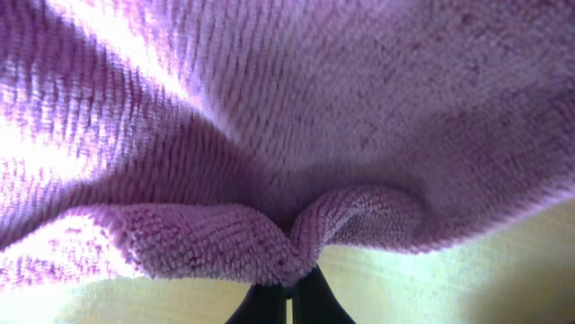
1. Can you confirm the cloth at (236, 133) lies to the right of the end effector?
nope
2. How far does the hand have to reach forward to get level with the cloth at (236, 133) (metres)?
around 0.011 m
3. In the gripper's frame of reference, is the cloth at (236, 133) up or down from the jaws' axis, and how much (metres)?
0.042 m up
